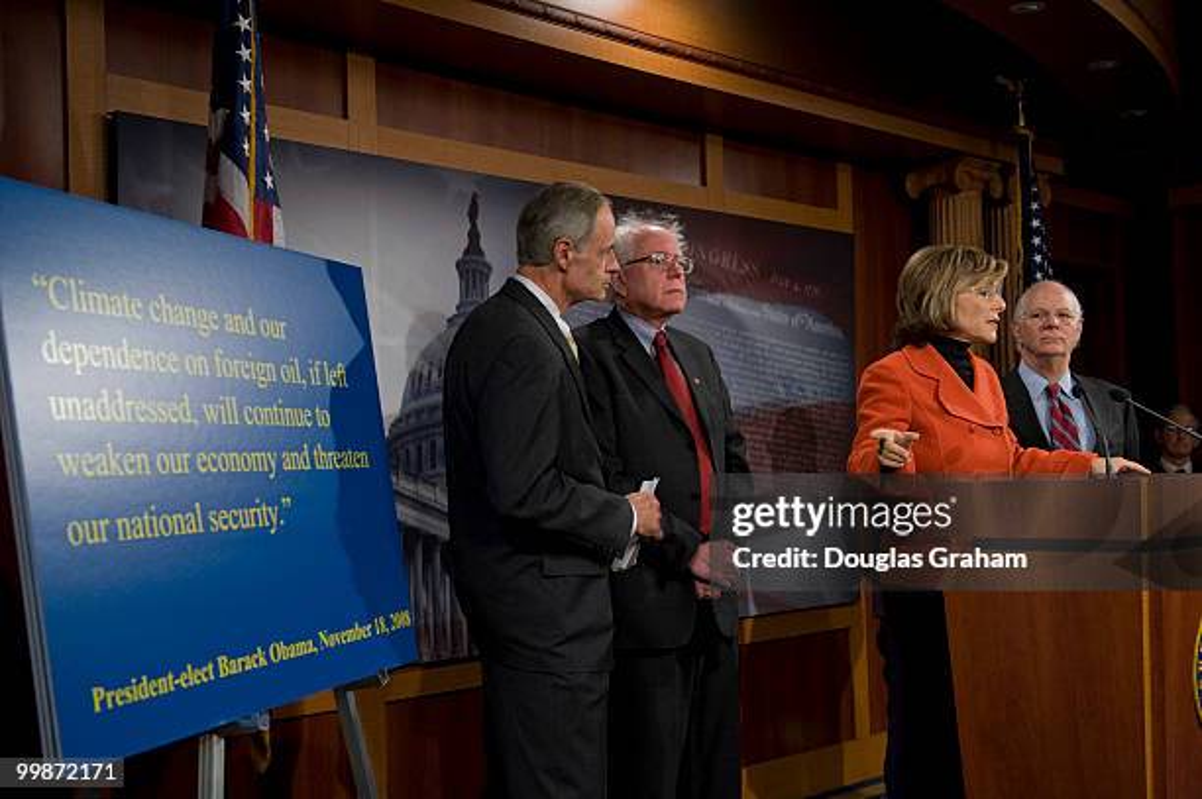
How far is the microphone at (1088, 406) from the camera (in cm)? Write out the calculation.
Edges: (1075, 380), (1113, 475)
Physical size parallel to the image plane ≈ 26.9 cm
Size in pixels = √((1113 − 1075)² + (475 − 380)²) = 102 px
Focal length ≈ 1300 px
Distance from the camera = focal length × physical size / size in pixels = 1300 × 26.9 / 102 = 342.8 cm
